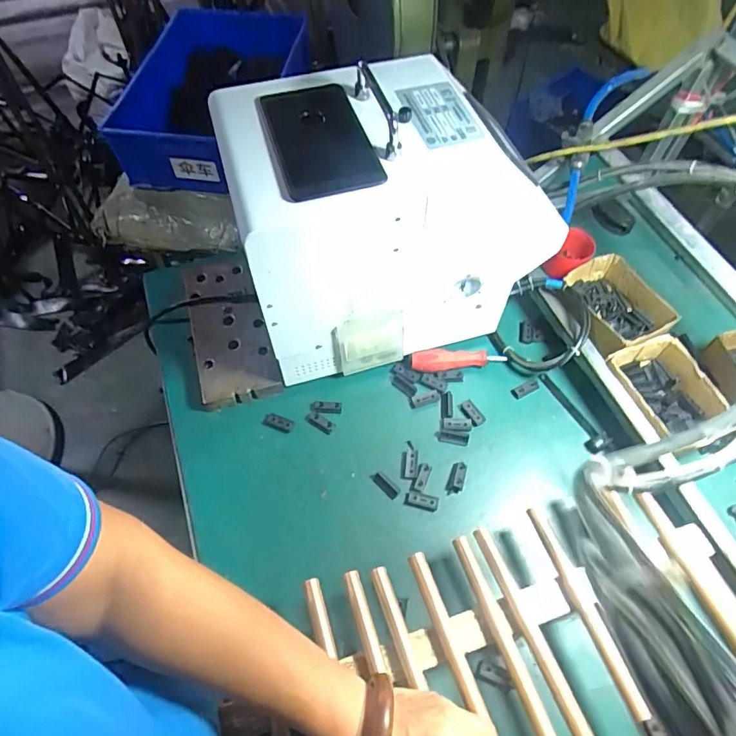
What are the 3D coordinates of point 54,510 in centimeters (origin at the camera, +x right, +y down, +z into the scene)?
(-17.1, 7.8, 27.3)

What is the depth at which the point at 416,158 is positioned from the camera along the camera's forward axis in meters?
0.476

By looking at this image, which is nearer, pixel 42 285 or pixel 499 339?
pixel 499 339

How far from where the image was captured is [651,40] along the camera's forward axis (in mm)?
1154

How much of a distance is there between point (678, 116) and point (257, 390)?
71.7cm

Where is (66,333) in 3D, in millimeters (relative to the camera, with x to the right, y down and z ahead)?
(-1087, -124, 1802)

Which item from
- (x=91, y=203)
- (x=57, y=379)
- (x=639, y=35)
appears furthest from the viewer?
(x=91, y=203)

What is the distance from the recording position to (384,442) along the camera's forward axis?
2.076ft

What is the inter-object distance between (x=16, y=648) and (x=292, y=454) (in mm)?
415

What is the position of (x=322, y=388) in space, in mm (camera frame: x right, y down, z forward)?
(-61, 28, 672)

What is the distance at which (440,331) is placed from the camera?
65.5cm

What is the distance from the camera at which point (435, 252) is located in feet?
1.701

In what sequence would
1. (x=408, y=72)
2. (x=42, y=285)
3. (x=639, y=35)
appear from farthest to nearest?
(x=42, y=285) > (x=639, y=35) > (x=408, y=72)

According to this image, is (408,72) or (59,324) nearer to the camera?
(408,72)

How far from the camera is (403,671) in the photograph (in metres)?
0.460

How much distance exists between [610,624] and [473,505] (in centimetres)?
17.4

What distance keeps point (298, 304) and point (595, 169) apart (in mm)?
466

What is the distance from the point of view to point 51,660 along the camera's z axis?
9.19 inches

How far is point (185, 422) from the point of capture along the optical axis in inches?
25.91

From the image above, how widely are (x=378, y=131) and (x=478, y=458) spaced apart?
0.407m

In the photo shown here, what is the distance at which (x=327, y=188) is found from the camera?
0.452 metres

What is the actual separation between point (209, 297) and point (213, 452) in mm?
230

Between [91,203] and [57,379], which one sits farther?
[91,203]
